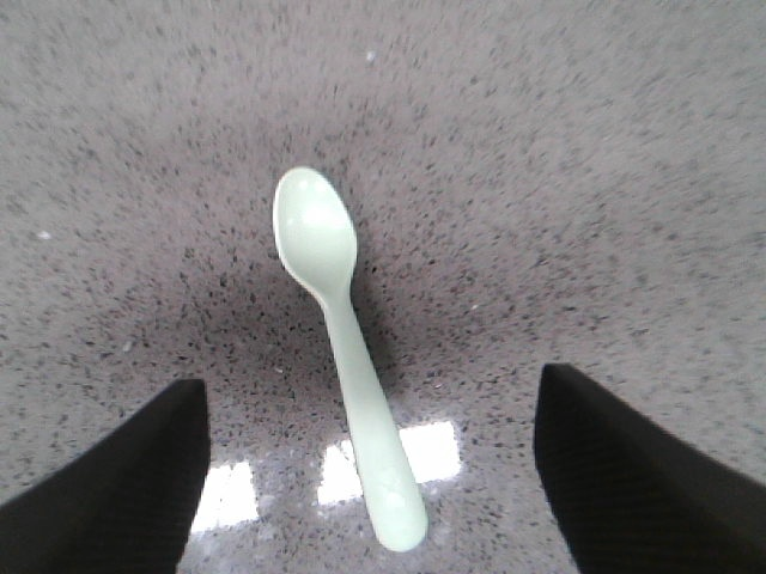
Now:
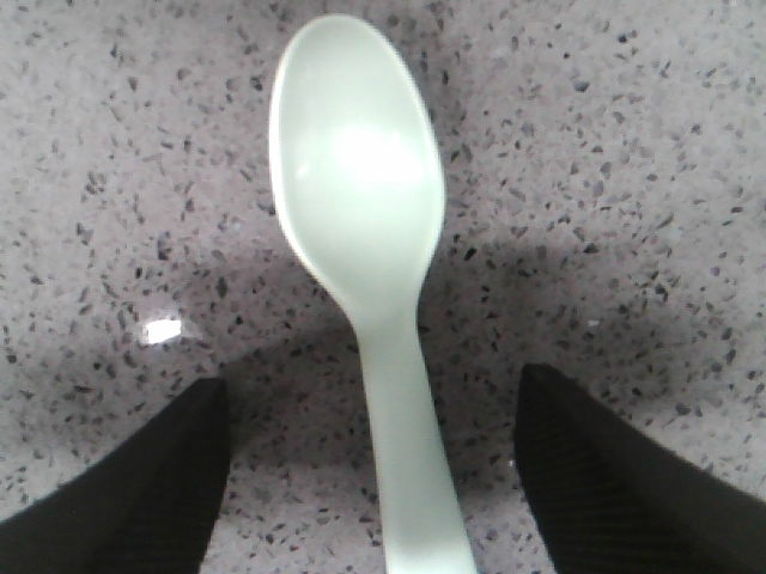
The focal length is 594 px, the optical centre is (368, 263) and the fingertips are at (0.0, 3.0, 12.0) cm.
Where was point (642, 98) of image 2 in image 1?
[442, 192]
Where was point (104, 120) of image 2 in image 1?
[193, 223]
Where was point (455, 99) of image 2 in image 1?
[357, 199]
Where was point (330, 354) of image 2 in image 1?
[310, 327]
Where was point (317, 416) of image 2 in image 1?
[306, 361]
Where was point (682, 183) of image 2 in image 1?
[469, 227]
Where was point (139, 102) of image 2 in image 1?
[209, 214]
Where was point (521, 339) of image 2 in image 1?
[405, 309]
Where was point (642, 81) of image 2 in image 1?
[440, 184]
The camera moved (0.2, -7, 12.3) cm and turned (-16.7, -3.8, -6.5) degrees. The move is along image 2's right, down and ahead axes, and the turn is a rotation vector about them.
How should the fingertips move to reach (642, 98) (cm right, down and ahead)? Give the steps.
In image 1: (442, 192)
Lens distortion: small
Without the rotation = (442, 192) rotated by (16.7, 3.8, 6.5) degrees = (509, 15)
Disparity in x = 509 − 642 = -133 px
Pixels from centre = 509 − 368 = 141 px
Depth = (focal length × move right − pixels from centre × move ahead) ÷ disparity = (594 × 0.2 − 141 × 12.3) ÷ (-133) = (118.8 − 1734.3) ÷ (-133) = -1615.5 ÷ (-133) = 12.1 cm
Right of the camera = (x − centre x) × depth ÷ focal length = (642 − 368) × 12.1 ÷ 594 = 5.6 cm
Down from the camera = (y − centre y) × depth ÷ focal length = (98 − 263) × 12.1 ÷ 594 = -3.4 cm
Offset = (right, down, depth) − fingertips = (5.6, -3.4, 12.1) − (0.0, 3.0, 12.0) = (5.6, -6.4, 0.1) cm
Between the fingers? no
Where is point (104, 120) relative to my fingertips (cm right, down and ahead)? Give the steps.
In image 1: (193, 223)
Lens distortion: small
Without the rotation = (193, 223) rotated by (16.7, 3.8, 6.5) degrees = (241, 24)
Disparity in x = 241 − 104 = 137 px
Pixels from centre = 241 − 368 = -127 px
Depth = (focal length × move right − pixels from centre × move ahead) ÷ disparity = (594 × 0.2 − (-127) × 12.3) ÷ 137 = (118.8 − (-1562.1)) ÷ 137 = 1680.9 ÷ 137 = 12.3 cm
Right of the camera = (x − centre x) × depth ÷ focal length = (104 − 368) × 12.3 ÷ 594 = -5.5 cm
Down from the camera = (y − centre y) × depth ÷ focal length = (120 − 263) × 12.3 ÷ 594 = -3.0 cm
Offset = (right, down, depth) − fingertips = (-5.5, -3.0, 12.3) − (0.0, 3.0, 12.0) = (-5.5, -6.0, 0.3) cm
Between the fingers? no
